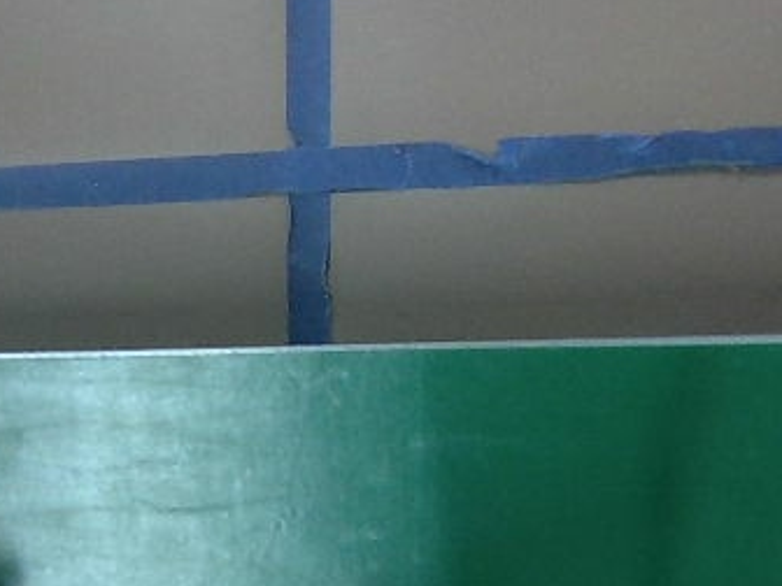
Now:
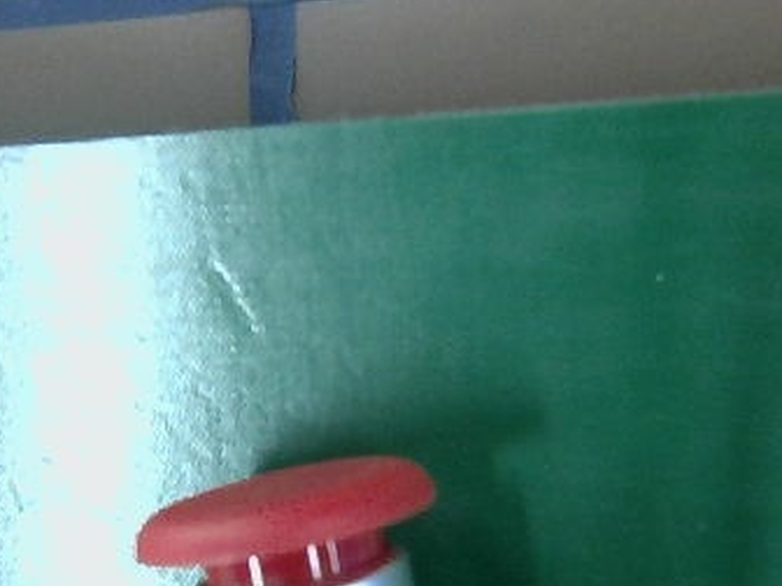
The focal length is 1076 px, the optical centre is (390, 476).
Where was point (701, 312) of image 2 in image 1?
[689, 519]
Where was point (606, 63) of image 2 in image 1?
[608, 257]
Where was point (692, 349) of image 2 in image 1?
[681, 551]
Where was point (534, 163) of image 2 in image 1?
[544, 388]
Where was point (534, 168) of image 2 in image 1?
[544, 392]
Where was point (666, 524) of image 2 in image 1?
out of view
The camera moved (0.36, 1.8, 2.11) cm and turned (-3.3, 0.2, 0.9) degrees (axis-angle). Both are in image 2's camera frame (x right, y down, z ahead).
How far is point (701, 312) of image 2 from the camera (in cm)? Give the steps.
Same point in image 1: (689, 519)
Lens distortion: small
With the camera's turn undone = (689, 519) rotated by (3.3, -0.2, -0.9) degrees = (685, 452)
Disparity in y = 452 - 312 = 140 px
Pixels from centre = 452 - 476 = -24 px
Depth = (focal length × move down - pixels from centre × move ahead) / disparity = (1076 × 1.8 - (-24) × 2.11) / 140 = (1936.8 - (-50.64)) / 140 = 1987.44 / 140 = 14.2 cm
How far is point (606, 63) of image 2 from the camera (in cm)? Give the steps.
Same point in image 1: (608, 257)
Lens distortion: small
With the camera's turn undone = (608, 257) rotated by (3.3, -0.2, -0.9) degrees = (603, 188)
Disparity in y = 188 - 63 = 125 px
Pixels from centre = 188 - 476 = -288 px
Depth = (focal length × move down - pixels from centre × move ahead) / disparity = (1076 × 1.8 - (-288) × 2.11) / 125 = (1936.8 - (-607.68)) / 125 = 2544.48 / 125 = 20.4 cm
